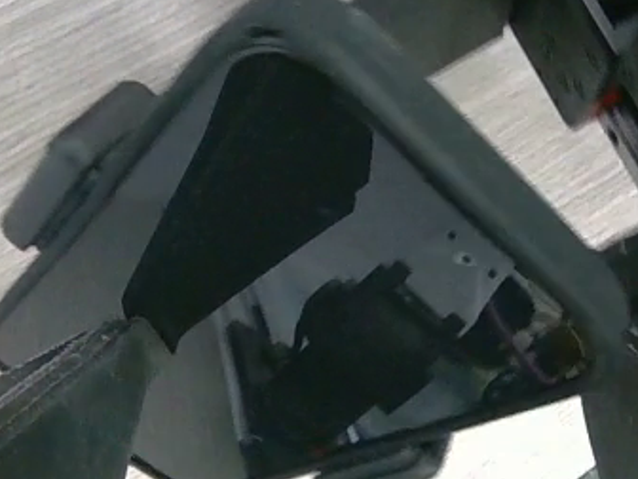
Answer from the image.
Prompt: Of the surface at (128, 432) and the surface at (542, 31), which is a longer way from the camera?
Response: the surface at (542, 31)

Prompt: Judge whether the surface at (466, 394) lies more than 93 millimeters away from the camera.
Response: yes

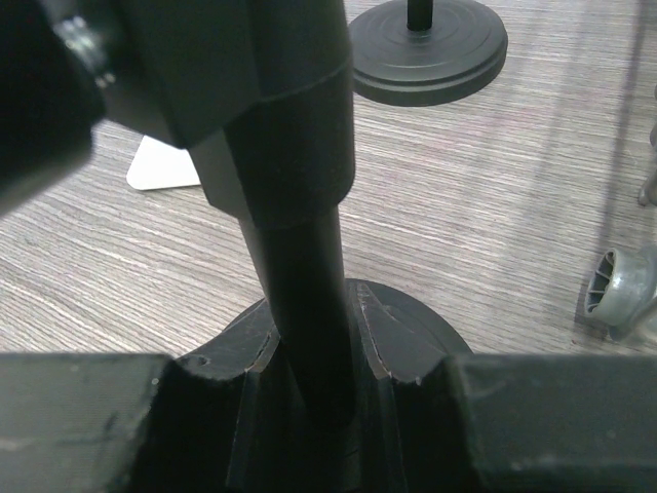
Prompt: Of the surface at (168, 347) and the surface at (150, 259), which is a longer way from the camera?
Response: the surface at (150, 259)

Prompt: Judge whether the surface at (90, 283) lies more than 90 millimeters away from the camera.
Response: yes

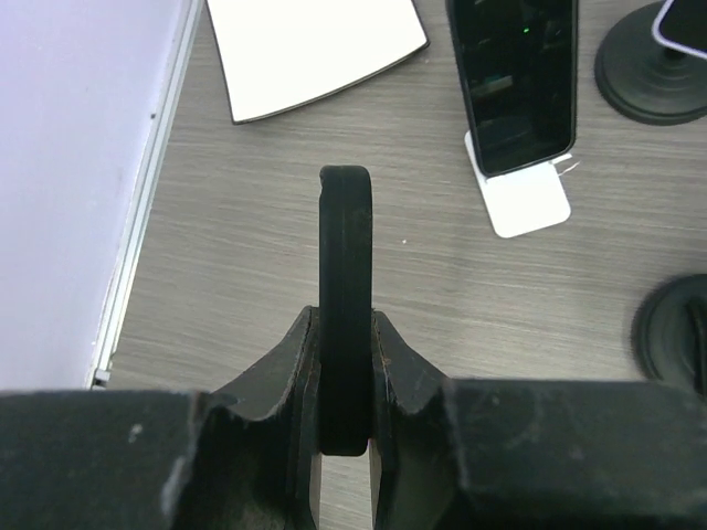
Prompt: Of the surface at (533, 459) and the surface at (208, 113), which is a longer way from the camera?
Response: the surface at (208, 113)

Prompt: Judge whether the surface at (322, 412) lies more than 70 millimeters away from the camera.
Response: yes

